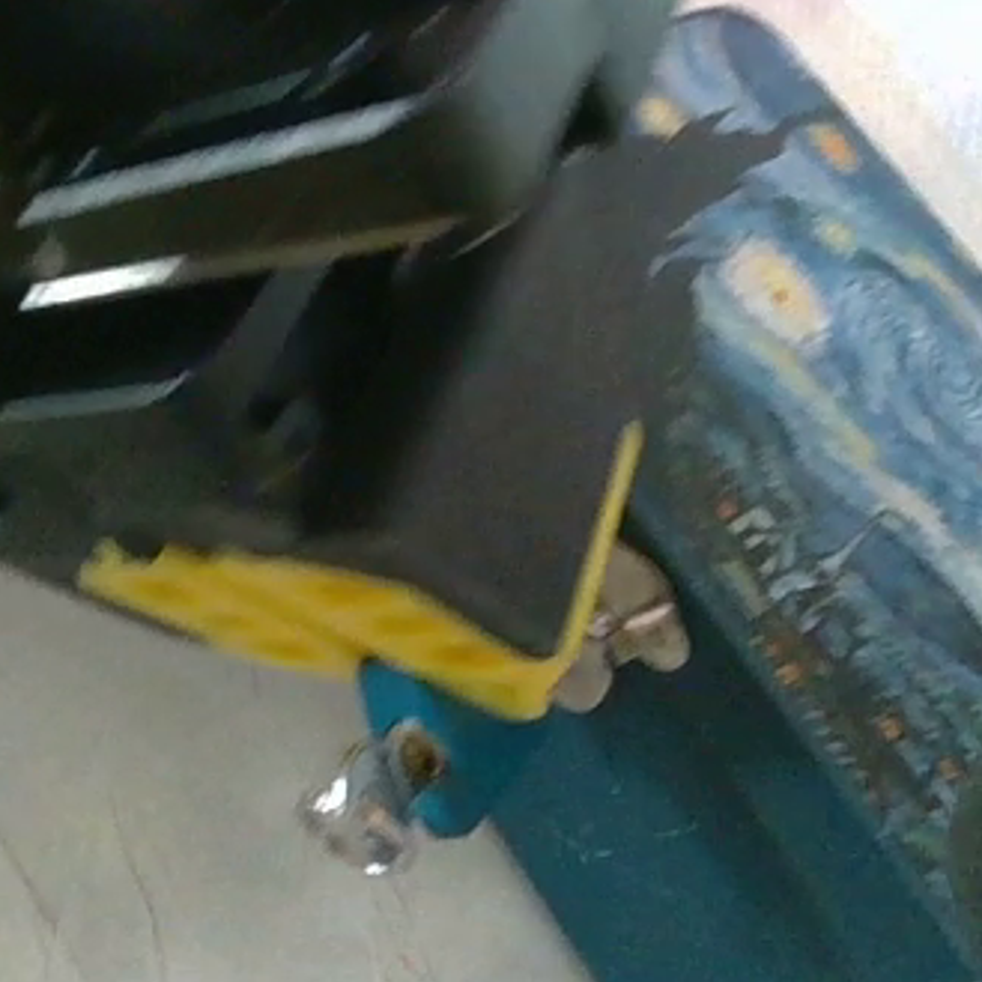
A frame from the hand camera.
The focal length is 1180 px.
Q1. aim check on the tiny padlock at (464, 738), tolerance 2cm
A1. No.

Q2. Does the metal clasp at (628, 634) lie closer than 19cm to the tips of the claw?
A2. Yes.

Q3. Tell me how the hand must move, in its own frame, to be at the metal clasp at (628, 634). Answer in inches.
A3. Right 1.5in, down 1.3in and forward 2.6in.

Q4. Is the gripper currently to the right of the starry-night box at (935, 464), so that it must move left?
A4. No.

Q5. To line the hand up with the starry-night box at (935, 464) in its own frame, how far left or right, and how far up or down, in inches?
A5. Right 3.8in and down 1.1in.

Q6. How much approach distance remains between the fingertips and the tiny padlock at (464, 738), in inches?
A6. Roughly 1.7in.

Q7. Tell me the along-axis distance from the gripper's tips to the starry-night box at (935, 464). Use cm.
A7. Roughly 10.5cm.

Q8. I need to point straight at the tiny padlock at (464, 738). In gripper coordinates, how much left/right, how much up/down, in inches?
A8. Right 0.5in and down 1.3in.

